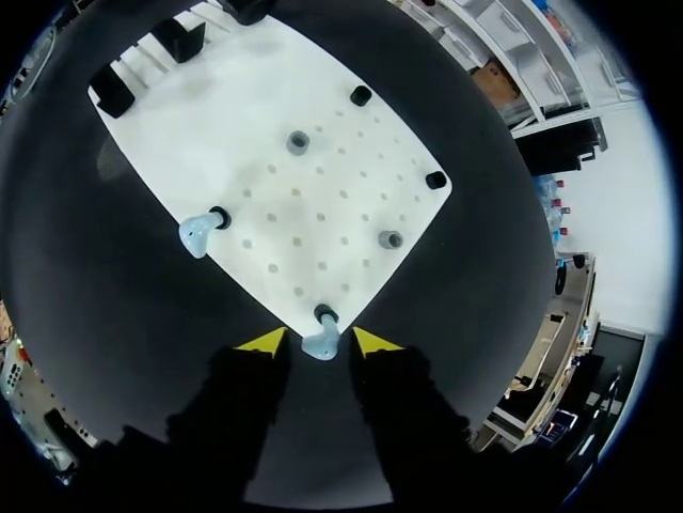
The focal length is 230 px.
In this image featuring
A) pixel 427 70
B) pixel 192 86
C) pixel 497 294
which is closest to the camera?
pixel 192 86

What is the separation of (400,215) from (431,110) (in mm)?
111

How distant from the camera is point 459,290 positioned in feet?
0.573

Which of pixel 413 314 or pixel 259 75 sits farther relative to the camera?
pixel 413 314

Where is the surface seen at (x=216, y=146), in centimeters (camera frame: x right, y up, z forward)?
(-6.5, 6.0, 11.0)

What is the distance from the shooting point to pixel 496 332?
0.204 m

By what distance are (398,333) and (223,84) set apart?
21.6 centimetres

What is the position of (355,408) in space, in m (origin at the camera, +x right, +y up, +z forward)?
(0.023, -0.132, 0.153)

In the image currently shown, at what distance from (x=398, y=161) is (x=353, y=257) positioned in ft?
0.242

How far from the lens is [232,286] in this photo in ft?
0.400

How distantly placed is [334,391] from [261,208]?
0.138m

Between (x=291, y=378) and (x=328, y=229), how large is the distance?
0.104 meters

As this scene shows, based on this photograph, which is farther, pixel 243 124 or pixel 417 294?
pixel 417 294

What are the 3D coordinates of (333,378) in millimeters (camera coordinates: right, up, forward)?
(4, -94, 145)

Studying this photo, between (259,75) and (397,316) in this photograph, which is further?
(397,316)

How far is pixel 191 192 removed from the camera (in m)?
0.108

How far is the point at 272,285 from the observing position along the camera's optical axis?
124 mm

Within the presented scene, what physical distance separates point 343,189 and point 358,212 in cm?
1.7

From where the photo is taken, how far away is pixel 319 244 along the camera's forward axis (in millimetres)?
131

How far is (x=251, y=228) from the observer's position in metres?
0.119

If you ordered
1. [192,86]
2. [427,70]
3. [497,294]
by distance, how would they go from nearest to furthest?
[192,86], [427,70], [497,294]

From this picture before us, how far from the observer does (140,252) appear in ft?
0.341

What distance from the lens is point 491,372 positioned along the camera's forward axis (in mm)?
213
